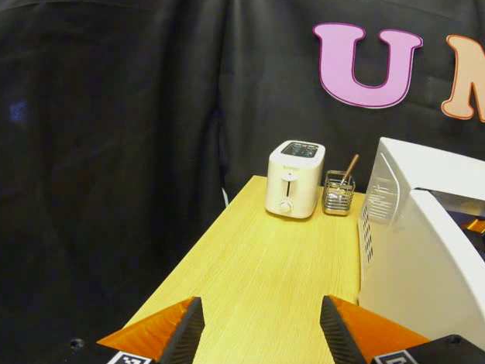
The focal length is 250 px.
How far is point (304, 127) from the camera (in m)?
0.731
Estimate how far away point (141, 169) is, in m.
0.530
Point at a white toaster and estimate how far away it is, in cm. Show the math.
Pixel: (295, 158)
Edge pixels: (267, 175), (319, 182)
Apparent size = √((319 − 267)² + (182 − 175)²) = 52 px
Real size ≈ 11.6 cm
Depth = focal length × real size ÷ apparent size = 250 × 11.6 ÷ 52 = 55.8 cm
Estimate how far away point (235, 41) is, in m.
0.641
